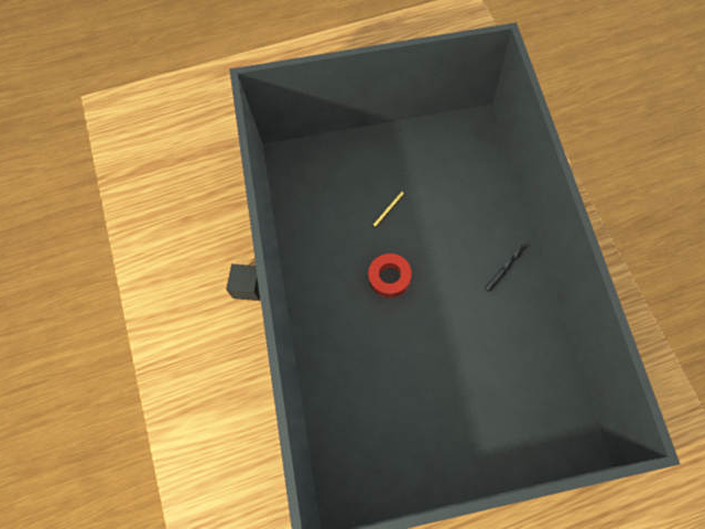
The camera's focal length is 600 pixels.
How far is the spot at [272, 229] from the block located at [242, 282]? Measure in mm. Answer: 87
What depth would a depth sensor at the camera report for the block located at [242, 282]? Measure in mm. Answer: 844
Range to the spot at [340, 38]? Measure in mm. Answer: 1047
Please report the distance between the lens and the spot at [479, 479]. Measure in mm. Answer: 759
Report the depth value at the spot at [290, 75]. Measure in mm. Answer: 836
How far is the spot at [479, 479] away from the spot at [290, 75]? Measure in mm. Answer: 595
